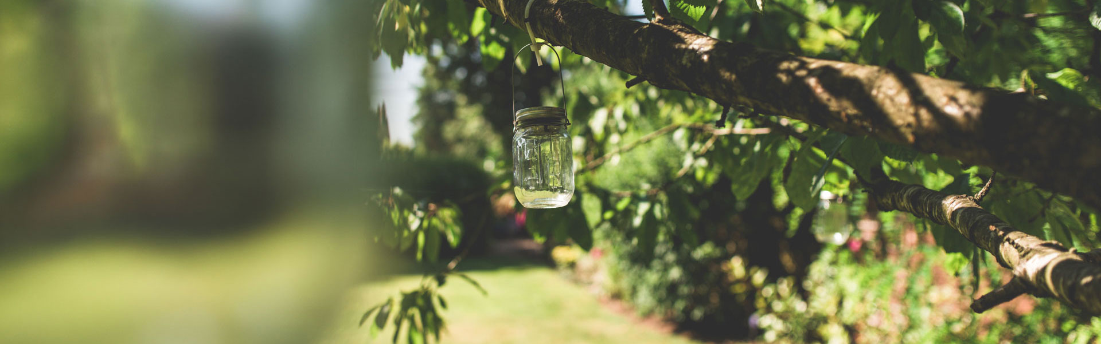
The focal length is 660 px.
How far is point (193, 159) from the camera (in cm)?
40.9
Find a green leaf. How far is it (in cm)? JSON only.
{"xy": [811, 172], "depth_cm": 85.0}
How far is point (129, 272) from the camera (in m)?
0.39
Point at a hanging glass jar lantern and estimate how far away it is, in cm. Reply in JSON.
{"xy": [542, 151], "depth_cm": 82.3}
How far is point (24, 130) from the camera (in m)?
0.38
